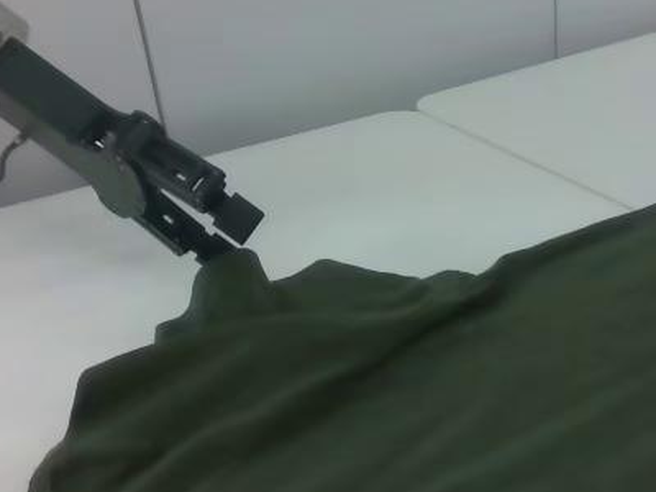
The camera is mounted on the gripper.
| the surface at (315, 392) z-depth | 46 centimeters |
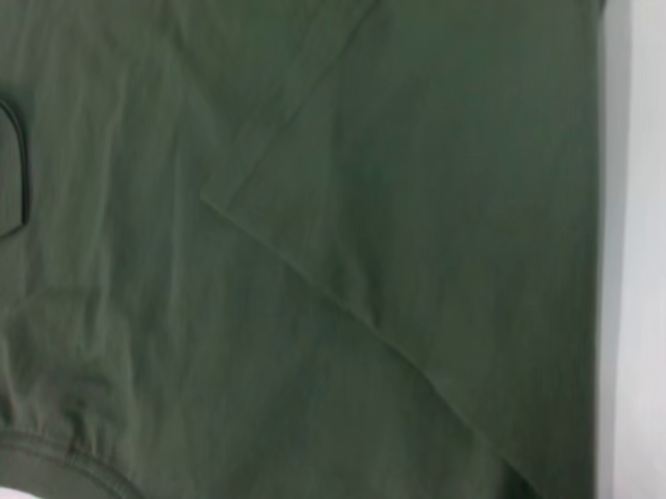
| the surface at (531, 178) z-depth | 23 centimeters |
